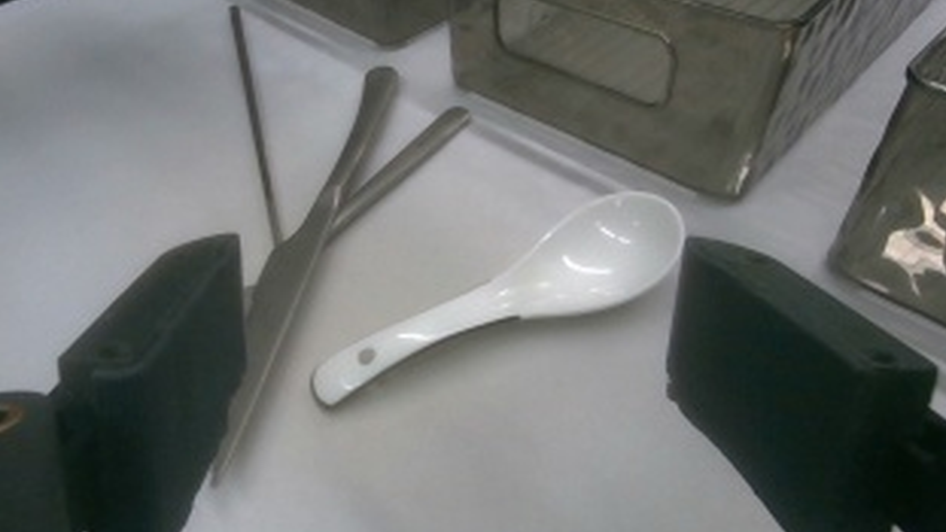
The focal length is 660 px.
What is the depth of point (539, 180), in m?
0.279
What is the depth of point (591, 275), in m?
0.236
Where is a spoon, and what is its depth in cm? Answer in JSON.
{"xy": [606, 253], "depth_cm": 23.9}
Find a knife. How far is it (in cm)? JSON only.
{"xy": [293, 259], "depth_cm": 24.8}
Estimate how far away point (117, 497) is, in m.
0.070
